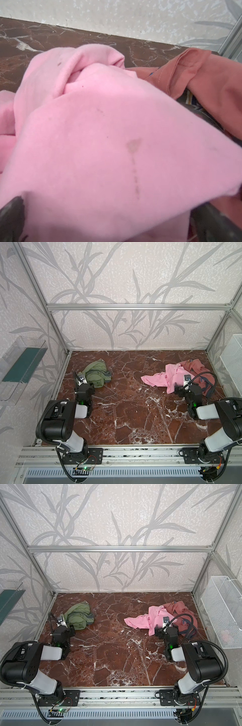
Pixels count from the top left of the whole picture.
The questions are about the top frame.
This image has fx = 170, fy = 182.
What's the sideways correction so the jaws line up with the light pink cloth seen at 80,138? left by 0.6 in
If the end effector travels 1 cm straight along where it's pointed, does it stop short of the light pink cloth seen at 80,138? yes
